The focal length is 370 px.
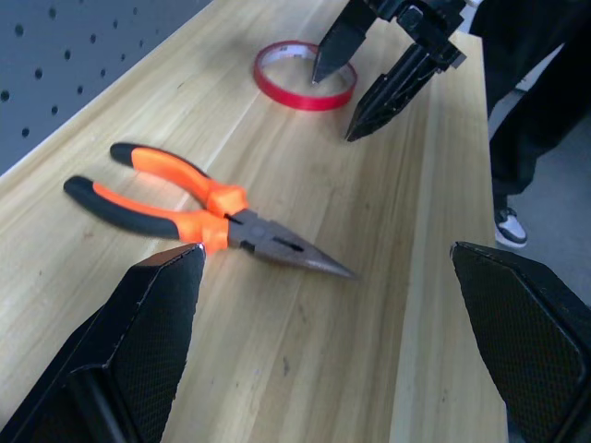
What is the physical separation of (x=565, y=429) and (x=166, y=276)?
7.9 centimetres

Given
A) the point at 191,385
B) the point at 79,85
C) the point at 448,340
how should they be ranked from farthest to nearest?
the point at 79,85 > the point at 448,340 > the point at 191,385

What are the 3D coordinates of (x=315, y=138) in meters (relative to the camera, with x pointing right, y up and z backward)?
(0.015, 0.062, -0.263)

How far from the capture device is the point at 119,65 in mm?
267

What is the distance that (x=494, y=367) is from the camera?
81mm

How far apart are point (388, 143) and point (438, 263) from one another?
0.104 meters

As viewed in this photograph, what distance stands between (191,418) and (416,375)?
0.333ft

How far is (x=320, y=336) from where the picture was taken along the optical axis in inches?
6.87

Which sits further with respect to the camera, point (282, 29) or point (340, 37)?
point (282, 29)

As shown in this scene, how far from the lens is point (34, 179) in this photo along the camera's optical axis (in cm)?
20.4

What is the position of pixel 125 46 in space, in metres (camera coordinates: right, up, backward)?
(-0.125, 0.133, -0.266)

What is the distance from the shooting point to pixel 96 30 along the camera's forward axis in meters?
0.235

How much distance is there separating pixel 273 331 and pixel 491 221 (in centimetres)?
16.7

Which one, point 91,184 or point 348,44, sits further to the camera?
point 348,44

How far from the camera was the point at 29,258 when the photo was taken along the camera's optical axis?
176 mm

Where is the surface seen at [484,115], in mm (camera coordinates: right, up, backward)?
(172, 99, -325)

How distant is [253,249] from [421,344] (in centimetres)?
9.7

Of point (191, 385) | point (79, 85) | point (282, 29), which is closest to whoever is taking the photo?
point (191, 385)

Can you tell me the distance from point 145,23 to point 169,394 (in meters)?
0.295

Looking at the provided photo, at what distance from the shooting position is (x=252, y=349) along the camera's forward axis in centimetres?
16.6

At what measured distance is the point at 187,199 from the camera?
0.214 m

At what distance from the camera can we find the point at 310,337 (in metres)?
0.173
